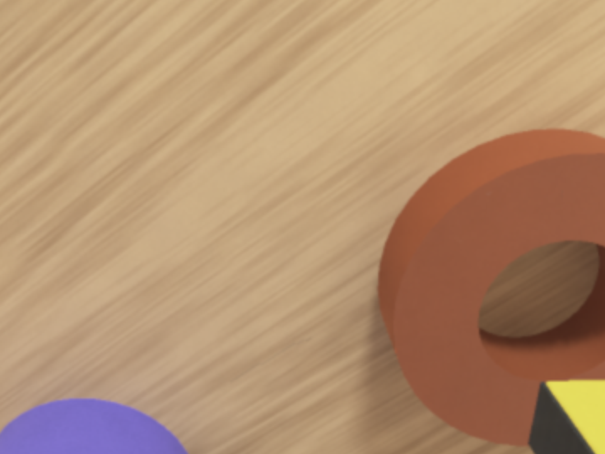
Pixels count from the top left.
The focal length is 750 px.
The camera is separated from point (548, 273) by 17 cm.
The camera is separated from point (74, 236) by 16 cm.
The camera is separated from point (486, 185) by 15 cm.
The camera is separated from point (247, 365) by 18 cm.
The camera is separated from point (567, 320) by 18 cm.
